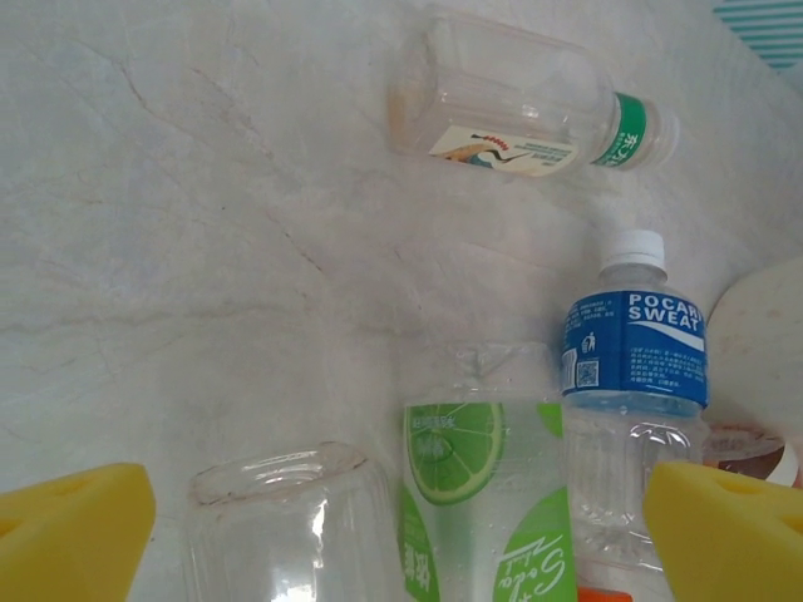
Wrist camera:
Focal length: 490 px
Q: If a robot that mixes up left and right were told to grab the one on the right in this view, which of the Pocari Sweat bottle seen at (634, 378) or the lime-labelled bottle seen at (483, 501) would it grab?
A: The lime-labelled bottle.
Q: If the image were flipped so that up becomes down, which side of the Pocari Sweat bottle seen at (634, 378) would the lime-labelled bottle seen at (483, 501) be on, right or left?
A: Left.
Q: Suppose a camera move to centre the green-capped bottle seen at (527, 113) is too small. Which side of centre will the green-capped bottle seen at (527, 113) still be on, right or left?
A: Right.
